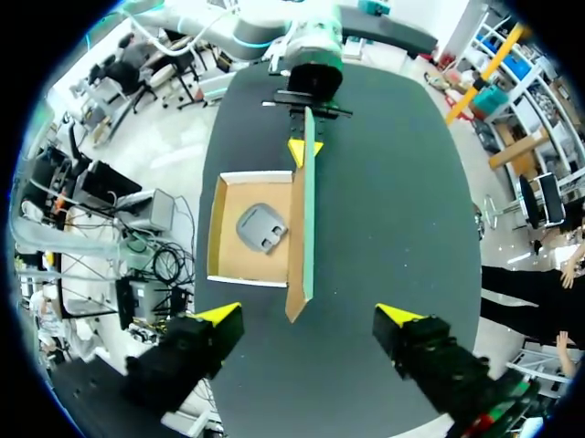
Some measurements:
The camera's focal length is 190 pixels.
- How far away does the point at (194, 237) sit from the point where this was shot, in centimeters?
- 100.2 centimeters
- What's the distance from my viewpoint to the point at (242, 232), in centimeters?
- 33.1 centimeters
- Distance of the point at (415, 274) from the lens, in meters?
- 0.346 meters
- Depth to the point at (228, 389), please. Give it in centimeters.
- 29.1 centimeters
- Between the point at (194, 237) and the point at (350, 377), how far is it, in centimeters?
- 106.4 centimeters
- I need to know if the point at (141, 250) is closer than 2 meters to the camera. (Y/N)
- Y
